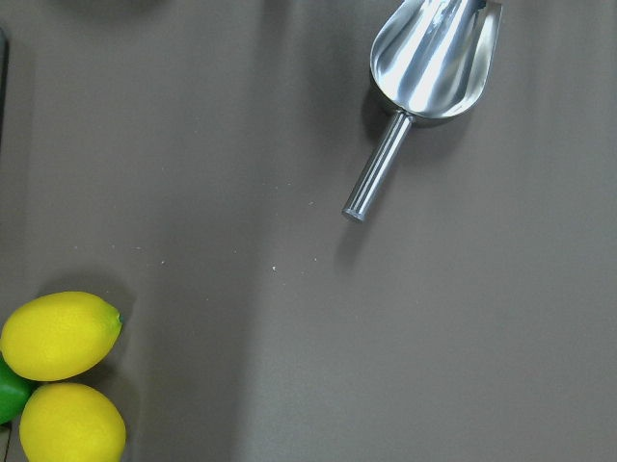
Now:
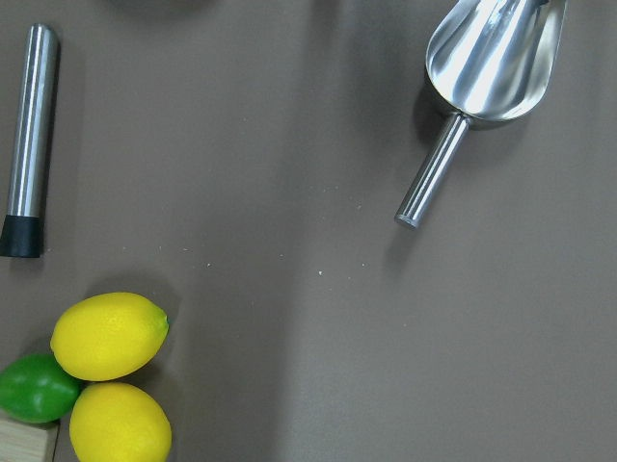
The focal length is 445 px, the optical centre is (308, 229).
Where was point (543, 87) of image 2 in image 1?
[481, 86]
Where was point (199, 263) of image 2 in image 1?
[152, 261]
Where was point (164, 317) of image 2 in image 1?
[117, 315]
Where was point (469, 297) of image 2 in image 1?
[417, 289]
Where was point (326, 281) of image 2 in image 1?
[280, 276]
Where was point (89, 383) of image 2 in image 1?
[40, 384]
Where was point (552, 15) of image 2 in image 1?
[490, 18]
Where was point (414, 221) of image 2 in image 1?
[360, 215]
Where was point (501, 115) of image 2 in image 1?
[443, 114]
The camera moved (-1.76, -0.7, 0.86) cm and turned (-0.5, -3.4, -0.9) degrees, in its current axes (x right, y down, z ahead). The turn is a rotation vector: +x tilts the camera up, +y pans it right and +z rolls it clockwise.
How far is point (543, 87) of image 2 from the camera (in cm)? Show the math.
Same point in image 1: (481, 86)
Lens distortion: small
Without the rotation = (481, 86) rotated by (0.5, 3.4, 0.9) degrees = (515, 81)
Shift in x = 515 - 543 = -28 px
Pixels from centre = 515 - 308 = 207 px
Depth = (focal length * move right - pixels from centre * move ahead) / shift = (445 * (-1.76) - 207 * 0.86) / (-28) = (-783.2 - 178.02) / (-28) = -961.22 / (-28) = 34.3 cm
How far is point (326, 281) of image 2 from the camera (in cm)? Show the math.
Same point in image 1: (280, 276)
Lens distortion: small
Without the rotation = (280, 276) rotated by (0.5, 3.4, 0.9) degrees = (306, 272)
Shift in x = 306 - 326 = -20 px
Pixels from centre = 306 - 308 = -2 px
Depth = (focal length * move right - pixels from centre * move ahead) / shift = (445 * (-1.76) - (-2) * 0.86) / (-20) = (-783.2 - (-1.72)) / (-20) = -781.48 / (-20) = 39.1 cm
